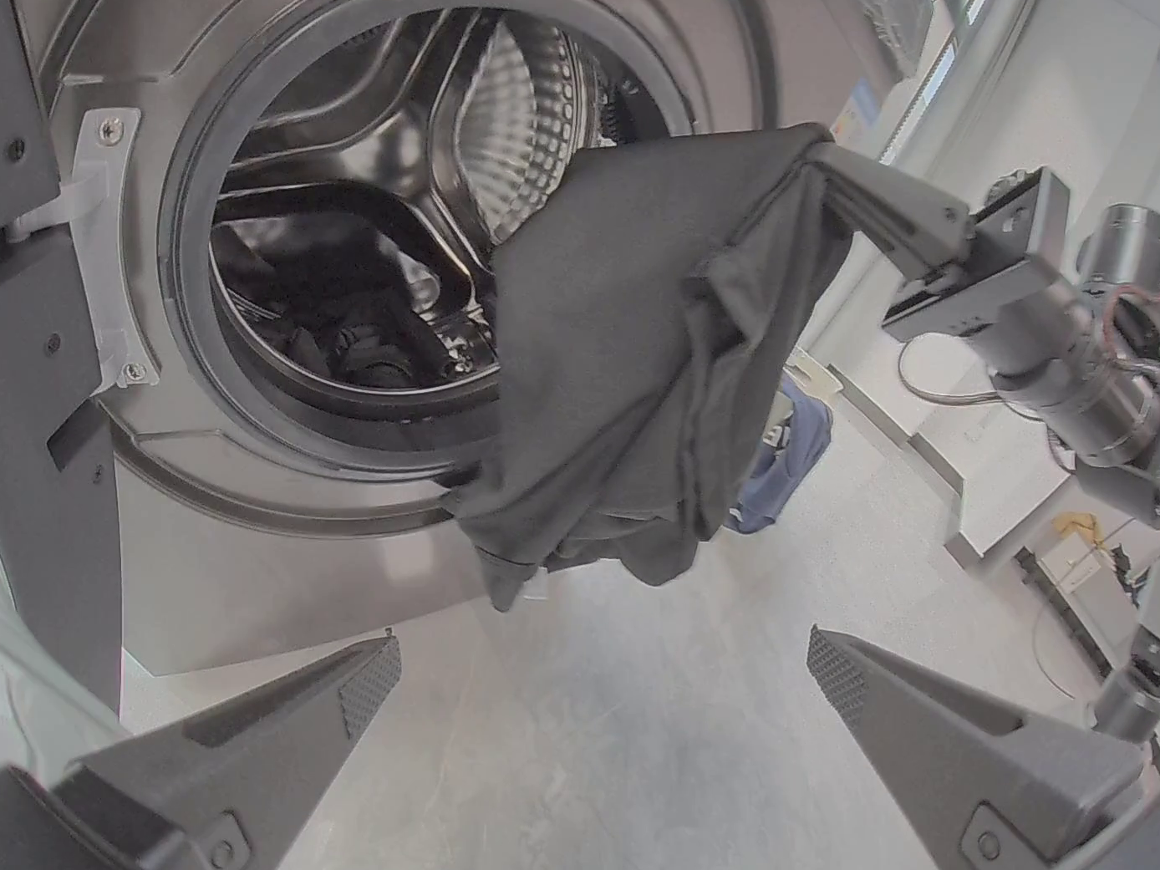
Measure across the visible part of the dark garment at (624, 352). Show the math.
True size ≈ 12.5 cm
Edges: (497, 296), (767, 415)
Size in pixels = √((767 - 497)² + (415 - 296)²) = 295 px
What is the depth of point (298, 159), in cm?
33.0
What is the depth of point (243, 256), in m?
0.381
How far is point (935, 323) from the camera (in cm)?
14.1
